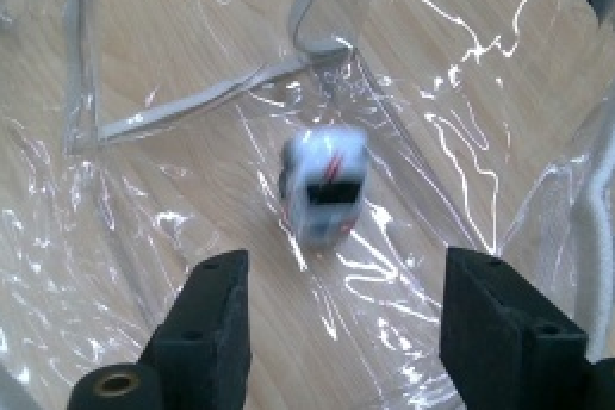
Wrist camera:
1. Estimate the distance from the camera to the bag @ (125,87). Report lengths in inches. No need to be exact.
13
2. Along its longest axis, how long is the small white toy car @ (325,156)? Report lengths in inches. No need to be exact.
3
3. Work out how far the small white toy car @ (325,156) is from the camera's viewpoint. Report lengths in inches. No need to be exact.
10
